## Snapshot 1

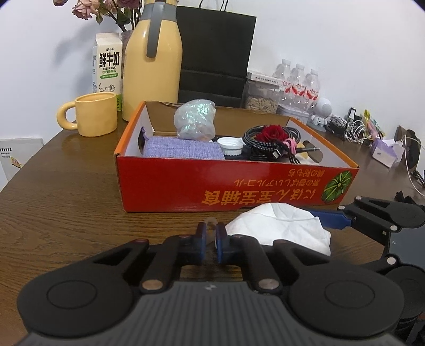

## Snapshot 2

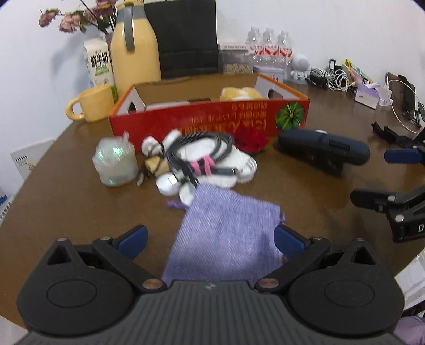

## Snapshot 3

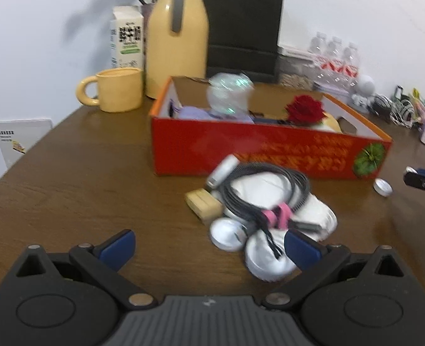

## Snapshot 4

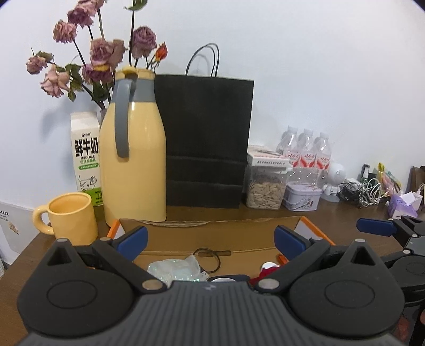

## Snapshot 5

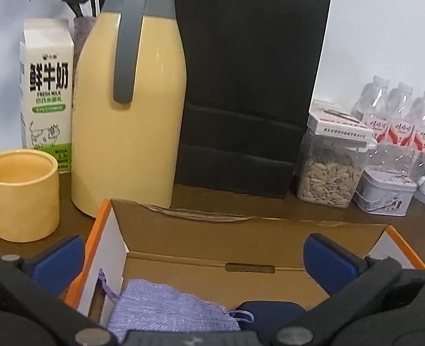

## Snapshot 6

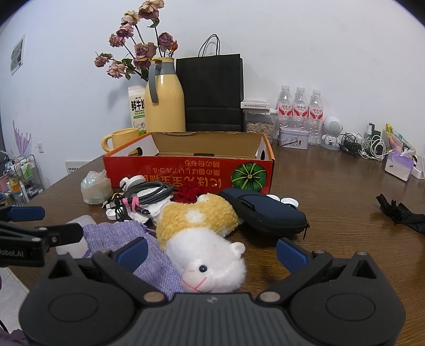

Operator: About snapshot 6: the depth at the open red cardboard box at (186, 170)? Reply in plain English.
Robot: The camera sees the open red cardboard box at (186, 170) at a depth of 13.3 inches.
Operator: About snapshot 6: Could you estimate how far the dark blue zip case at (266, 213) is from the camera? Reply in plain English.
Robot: Looking through the camera, the dark blue zip case at (266, 213) is about 8.0 inches away.
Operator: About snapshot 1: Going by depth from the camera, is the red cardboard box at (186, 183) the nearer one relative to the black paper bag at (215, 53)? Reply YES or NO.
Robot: YES
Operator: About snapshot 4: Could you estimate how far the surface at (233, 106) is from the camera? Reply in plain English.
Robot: The scene depth at the surface at (233, 106) is 17.6 inches.
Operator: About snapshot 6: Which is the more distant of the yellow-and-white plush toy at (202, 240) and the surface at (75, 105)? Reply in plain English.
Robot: Comparing the yellow-and-white plush toy at (202, 240) with the surface at (75, 105), the object at greater depth is the surface at (75, 105).
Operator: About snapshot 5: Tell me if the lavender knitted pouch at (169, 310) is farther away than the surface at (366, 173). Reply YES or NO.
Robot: NO
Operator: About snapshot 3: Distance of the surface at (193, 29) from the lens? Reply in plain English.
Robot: The distance from the camera to the surface at (193, 29) comes out to 16.6 inches.
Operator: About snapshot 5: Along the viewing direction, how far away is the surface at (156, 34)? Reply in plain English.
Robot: The surface at (156, 34) is at a depth of 13.9 inches.
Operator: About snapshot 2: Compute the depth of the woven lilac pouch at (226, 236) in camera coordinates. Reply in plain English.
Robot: The camera is separated from the woven lilac pouch at (226, 236) by 6.6 inches.
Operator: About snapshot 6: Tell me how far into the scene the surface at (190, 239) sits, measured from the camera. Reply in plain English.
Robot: From the lens, the surface at (190, 239) is about 7.1 inches away.
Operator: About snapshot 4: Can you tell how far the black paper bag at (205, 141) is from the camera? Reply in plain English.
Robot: The scene depth at the black paper bag at (205, 141) is 18.6 inches.
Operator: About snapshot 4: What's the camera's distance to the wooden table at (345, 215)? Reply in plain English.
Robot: The distance from the camera to the wooden table at (345, 215) is 19.8 inches.
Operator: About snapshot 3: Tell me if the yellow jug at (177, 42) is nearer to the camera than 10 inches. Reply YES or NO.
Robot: NO
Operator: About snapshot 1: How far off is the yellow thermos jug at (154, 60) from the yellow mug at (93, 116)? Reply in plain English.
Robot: distance from the yellow mug at (93, 116) to the yellow thermos jug at (154, 60) is roughly 6.7 inches
